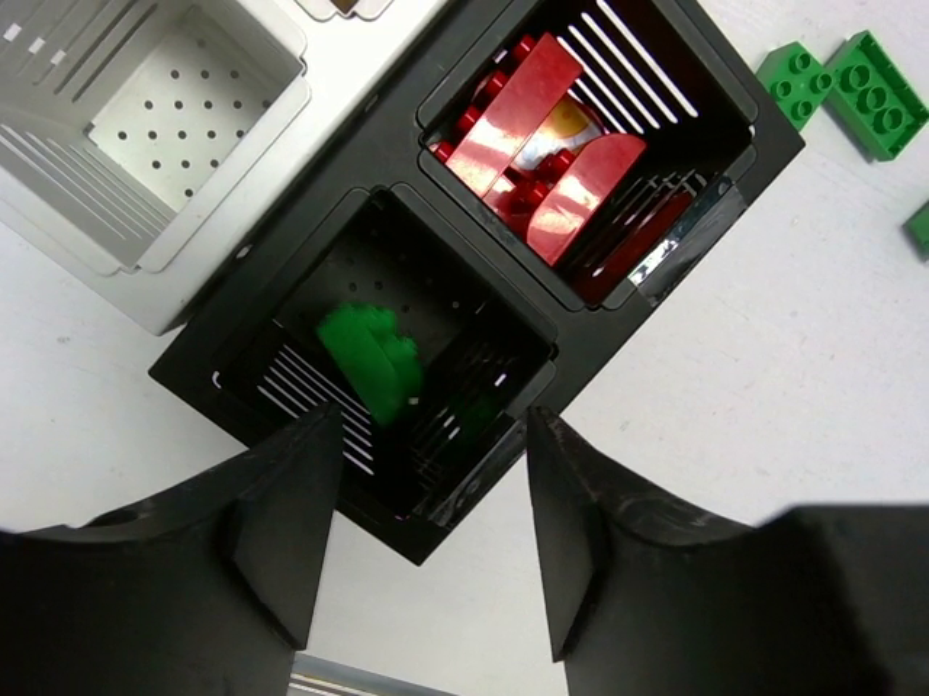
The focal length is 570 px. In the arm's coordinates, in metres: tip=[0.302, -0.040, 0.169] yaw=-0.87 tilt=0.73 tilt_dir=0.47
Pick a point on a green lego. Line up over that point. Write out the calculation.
Green lego: pixel (370, 355)
Where the gripper would land: (399, 354)
Gap right in the picture ≈ -0.012 m
Gap up in the picture ≈ 0.000 m
Picture right, in the arm's axes = (cos(yaw), sin(yaw)) = (cos(-0.87), sin(-0.87)) = (0.645, -0.764)
Picture up, in the arm's axes = (-sin(yaw), cos(yaw)) = (0.764, 0.645)
Move = gap right · picture right + gap up · picture up = -0.012 · (0.645, -0.764) + 0.000 · (0.764, 0.645) = (-0.008, 0.009) m
Goal = tip + move = (0.302, -0.040) + (-0.008, 0.009) = (0.294, -0.031) m
Length of the move = √((-0.008)² + 0.009²) = 0.012 m
Lined up already (within 0.02 m)? 0.012 < 0.02, so yes
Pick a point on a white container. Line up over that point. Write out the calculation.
White container: pixel (145, 131)
Where the gripper would land: (399, 354)
Gap right in the picture ≈ -0.105 m
Gap up in the picture ≈ 0.095 m
Picture right, in the arm's axes = (cos(yaw), sin(yaw)) = (cos(-0.87), sin(-0.87)) = (0.645, -0.764)
Picture up, in the arm's axes = (-sin(yaw), cos(yaw)) = (0.764, 0.645)
Move = gap right · picture right + gap up · picture up = -0.105 · (0.645, -0.764) + 0.095 · (0.764, 0.645) = (0.005, 0.141) m
Goal = tip + move = (0.302, -0.040) + (0.005, 0.141) = (0.307, 0.101) m
Length of the move = √(0.005² + 0.141²) = 0.141 m
Lined up already (within 0.02 m)? 0.141 ≥ 0.02, so no
